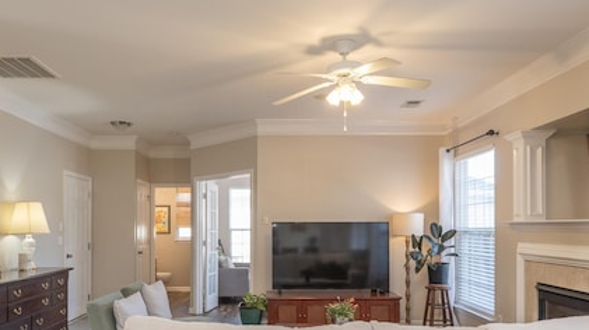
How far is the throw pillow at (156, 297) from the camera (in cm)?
363.3
